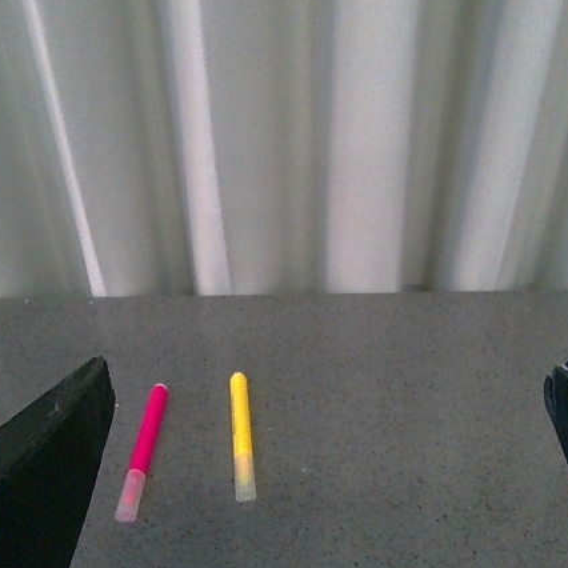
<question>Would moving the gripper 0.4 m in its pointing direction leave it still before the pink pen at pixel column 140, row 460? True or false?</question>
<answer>false</answer>
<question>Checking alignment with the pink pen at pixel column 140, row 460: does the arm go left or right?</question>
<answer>left</answer>
